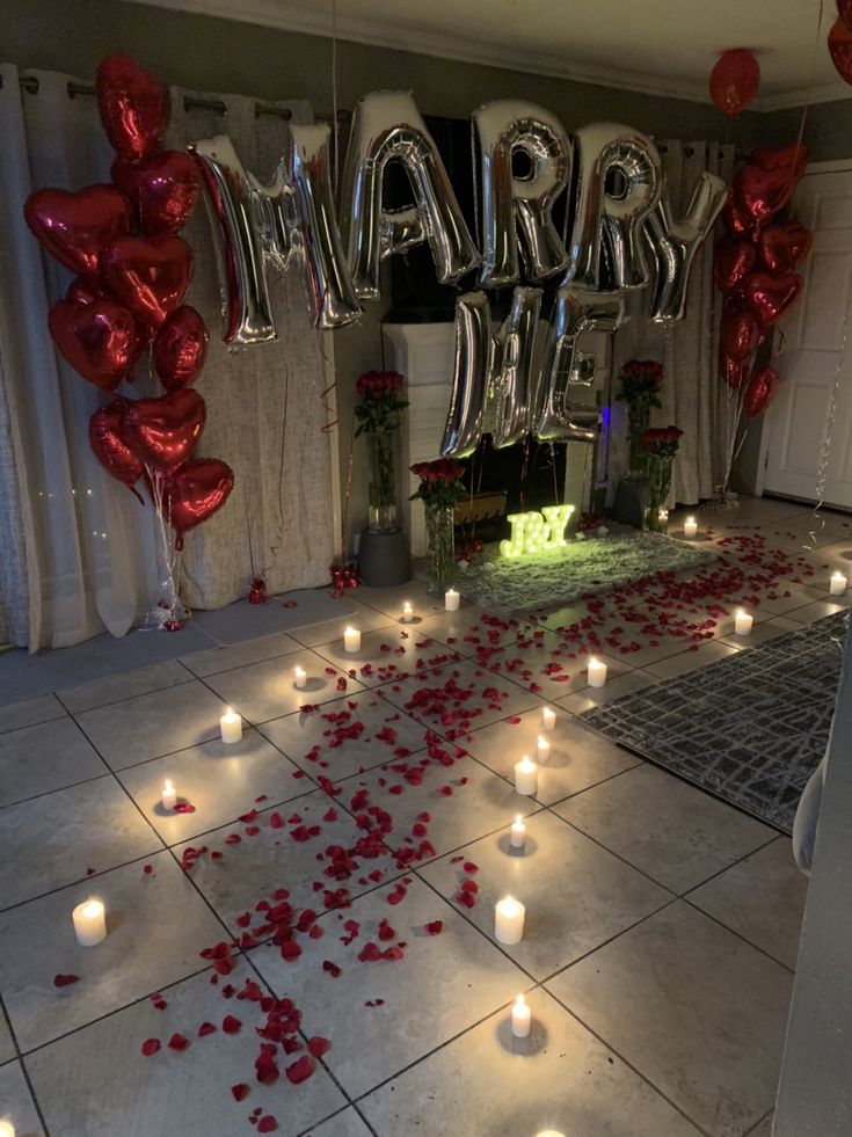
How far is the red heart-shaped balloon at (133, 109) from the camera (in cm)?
267.8
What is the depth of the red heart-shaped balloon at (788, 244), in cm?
446.1
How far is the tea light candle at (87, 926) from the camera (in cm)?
182.3
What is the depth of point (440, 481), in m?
3.682
